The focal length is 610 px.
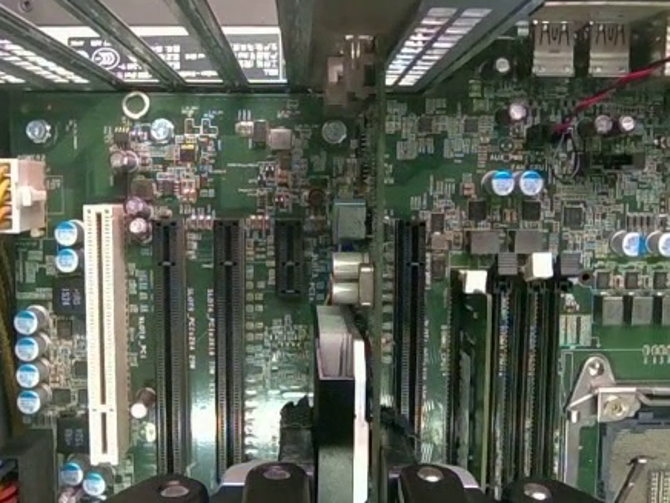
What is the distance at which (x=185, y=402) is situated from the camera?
0.210m

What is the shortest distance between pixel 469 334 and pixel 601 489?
0.075 m

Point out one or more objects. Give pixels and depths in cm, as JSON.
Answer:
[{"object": "CPU socket", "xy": [661, 448], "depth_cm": 22.0}, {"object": "gpu", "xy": [338, 402], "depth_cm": 13.5}, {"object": "green motherboard", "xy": [255, 157], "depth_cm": 20.5}]

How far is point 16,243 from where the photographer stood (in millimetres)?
203

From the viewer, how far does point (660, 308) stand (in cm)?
21.5

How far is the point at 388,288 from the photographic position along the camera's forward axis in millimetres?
210

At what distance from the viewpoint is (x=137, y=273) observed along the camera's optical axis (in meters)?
0.206

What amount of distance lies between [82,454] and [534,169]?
18.5 centimetres

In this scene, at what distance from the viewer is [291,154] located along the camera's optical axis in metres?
0.206

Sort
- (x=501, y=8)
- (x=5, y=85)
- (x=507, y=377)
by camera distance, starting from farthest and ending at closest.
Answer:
(x=507, y=377)
(x=5, y=85)
(x=501, y=8)

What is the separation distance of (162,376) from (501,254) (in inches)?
4.81

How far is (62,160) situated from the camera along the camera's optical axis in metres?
0.201

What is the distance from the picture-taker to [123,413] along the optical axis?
203 millimetres

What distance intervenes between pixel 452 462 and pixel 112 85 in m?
0.173

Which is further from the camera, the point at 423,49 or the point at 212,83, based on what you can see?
the point at 212,83

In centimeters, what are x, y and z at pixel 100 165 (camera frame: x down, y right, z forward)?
(-2.9, -8.0, 20.2)

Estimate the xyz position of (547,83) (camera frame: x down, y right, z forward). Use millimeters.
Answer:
(-56, 72, 204)

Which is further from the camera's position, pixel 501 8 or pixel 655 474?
pixel 655 474
